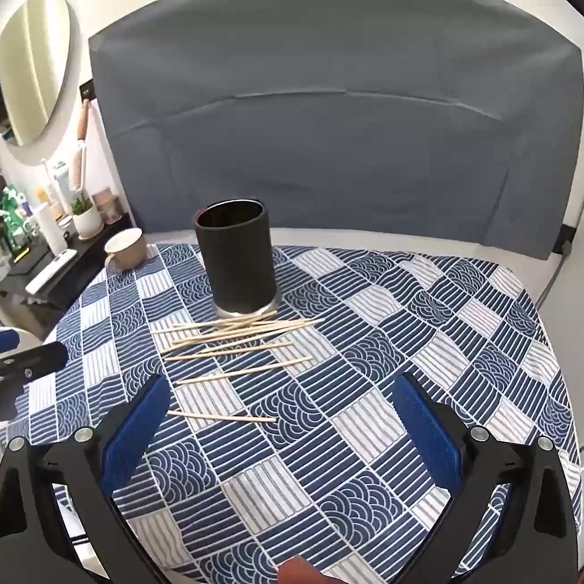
1. Calculate the distance from the beige mug seen at (x=125, y=248) to the potted plant seen at (x=87, y=218).
19.5 cm
2. open gripper how much for the black cup seen at (x=232, y=230)?
9.8 cm
3. What's the span of the black cup seen at (x=232, y=230) along its longest direction?
17.9 cm
